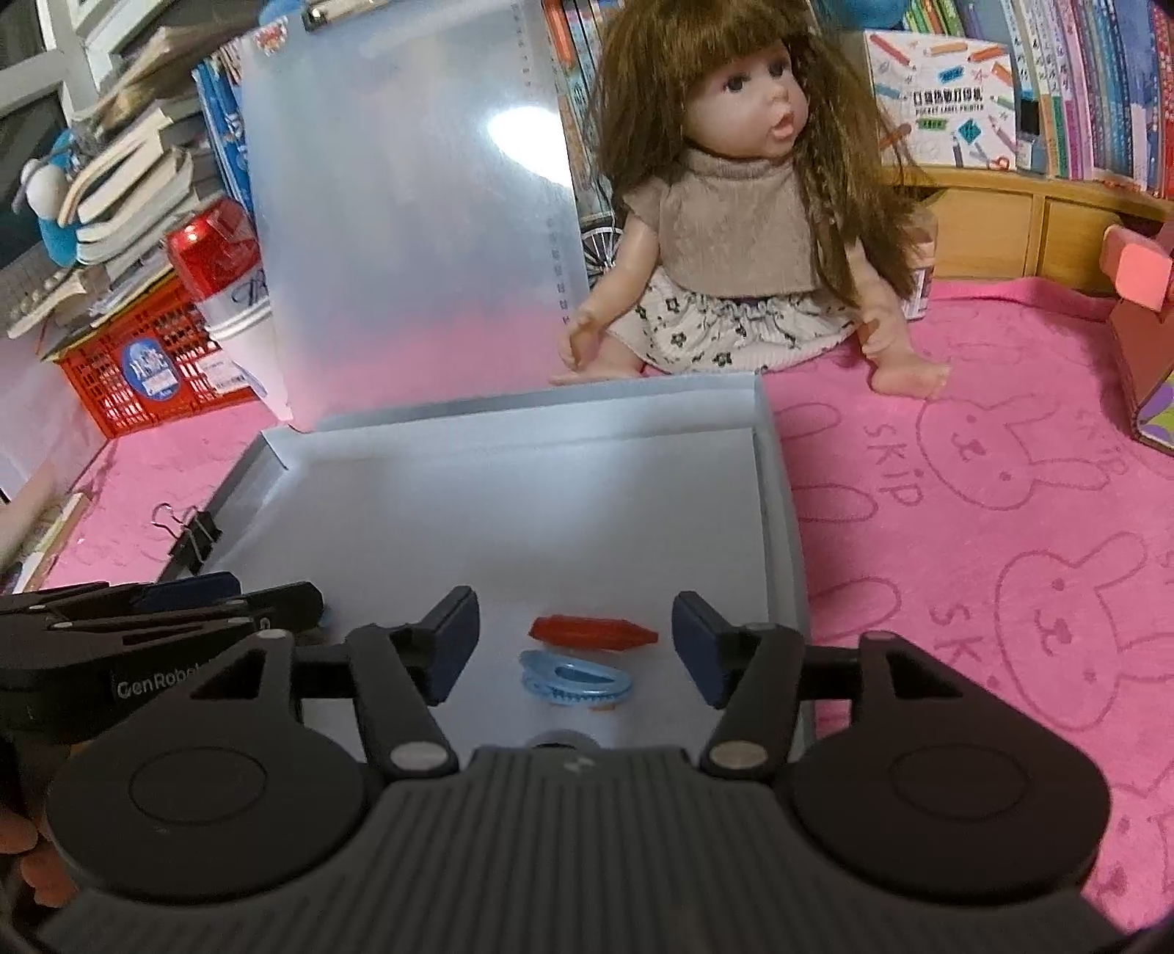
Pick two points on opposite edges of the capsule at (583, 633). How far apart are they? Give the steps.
True size ≈ 4.6 cm
Endpoints: (530, 630), (657, 638)
Size in the image = √((657 − 530)² + (638 − 630)²) = 127 px
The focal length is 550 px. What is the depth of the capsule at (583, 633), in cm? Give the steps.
Distance = focal length × true size ÷ size in the image = 550 × 4.6 ÷ 127 = 19.9 cm
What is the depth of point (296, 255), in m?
0.324
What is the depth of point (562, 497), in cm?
24.8
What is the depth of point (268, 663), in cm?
7.2
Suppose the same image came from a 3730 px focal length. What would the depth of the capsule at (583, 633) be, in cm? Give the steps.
Distance = focal length × true size ÷ size in the image = 3730 × 4.6 ÷ 127 = 135.1 cm
